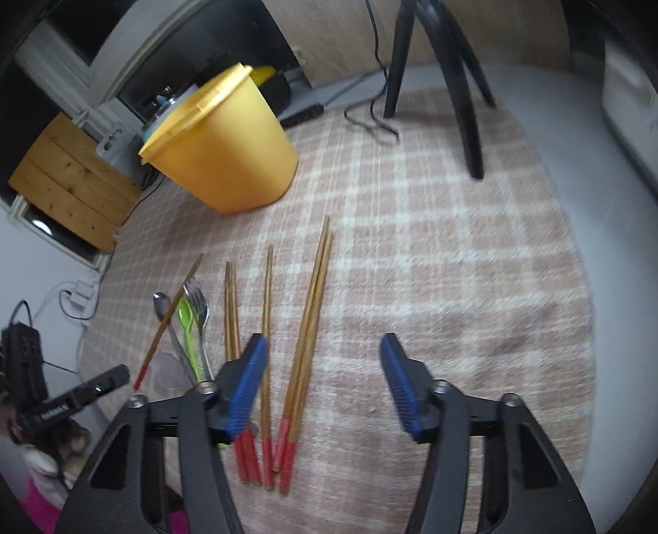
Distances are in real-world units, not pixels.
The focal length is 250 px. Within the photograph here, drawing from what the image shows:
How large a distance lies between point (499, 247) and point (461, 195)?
5.6 cm

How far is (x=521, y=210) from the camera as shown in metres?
0.15

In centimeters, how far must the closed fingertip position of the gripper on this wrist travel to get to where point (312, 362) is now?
5.8

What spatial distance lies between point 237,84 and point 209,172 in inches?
3.68

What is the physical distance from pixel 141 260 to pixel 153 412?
44.2 cm

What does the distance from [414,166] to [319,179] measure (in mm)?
101

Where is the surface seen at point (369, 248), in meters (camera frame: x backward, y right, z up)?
(-0.200, 0.036, 0.020)

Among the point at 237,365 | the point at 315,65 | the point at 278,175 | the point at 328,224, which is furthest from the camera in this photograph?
the point at 315,65

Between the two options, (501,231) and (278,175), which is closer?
(501,231)

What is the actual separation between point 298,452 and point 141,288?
364 mm

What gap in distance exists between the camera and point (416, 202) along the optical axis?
0.20 metres

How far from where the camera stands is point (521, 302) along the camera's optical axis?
0.428 feet

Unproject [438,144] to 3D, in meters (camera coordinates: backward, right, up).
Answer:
(-0.215, 0.116, 0.131)

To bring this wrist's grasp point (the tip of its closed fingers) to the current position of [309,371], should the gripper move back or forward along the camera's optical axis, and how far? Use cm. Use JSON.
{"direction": "forward", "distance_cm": 4.7}

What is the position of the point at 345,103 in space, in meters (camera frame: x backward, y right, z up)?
(-0.323, 0.031, 0.260)

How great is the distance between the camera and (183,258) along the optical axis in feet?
1.04

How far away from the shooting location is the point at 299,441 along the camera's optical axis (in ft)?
0.51

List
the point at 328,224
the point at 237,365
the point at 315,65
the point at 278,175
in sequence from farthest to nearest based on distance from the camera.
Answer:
the point at 315,65
the point at 278,175
the point at 328,224
the point at 237,365

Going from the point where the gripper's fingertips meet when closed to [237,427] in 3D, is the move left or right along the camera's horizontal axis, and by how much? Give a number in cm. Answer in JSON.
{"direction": "left", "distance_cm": 3.0}

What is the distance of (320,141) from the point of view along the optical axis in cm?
29.5

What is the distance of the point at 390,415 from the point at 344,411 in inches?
1.26

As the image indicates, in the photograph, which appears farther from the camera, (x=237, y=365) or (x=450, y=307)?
(x=450, y=307)

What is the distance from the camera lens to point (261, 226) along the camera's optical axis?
0.27 metres

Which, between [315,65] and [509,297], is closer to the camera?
[509,297]

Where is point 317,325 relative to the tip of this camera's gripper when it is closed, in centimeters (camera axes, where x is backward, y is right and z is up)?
(-6.1, -0.6, -0.3)

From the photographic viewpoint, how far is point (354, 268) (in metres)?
0.20

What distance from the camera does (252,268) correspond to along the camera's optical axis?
0.806 ft
